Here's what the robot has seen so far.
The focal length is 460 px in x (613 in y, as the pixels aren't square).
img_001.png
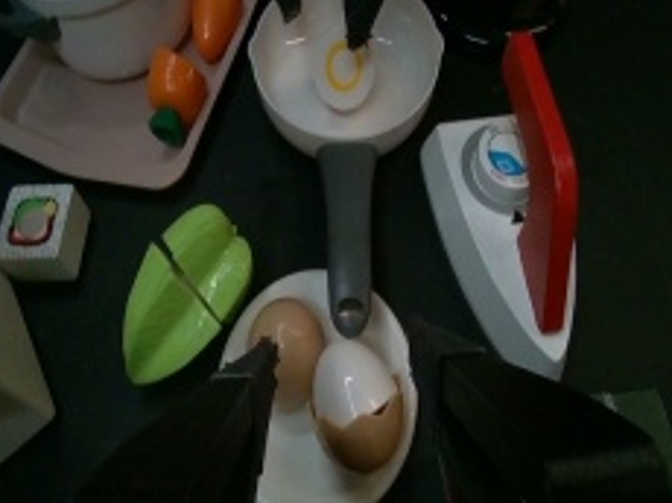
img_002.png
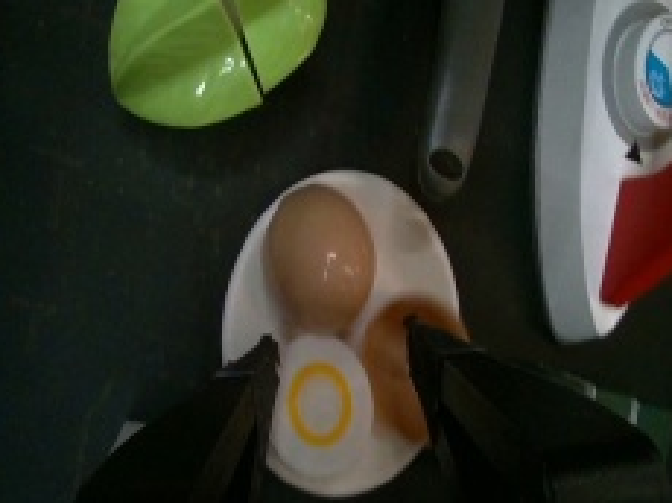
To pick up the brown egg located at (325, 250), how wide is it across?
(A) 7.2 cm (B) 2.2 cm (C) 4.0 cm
C

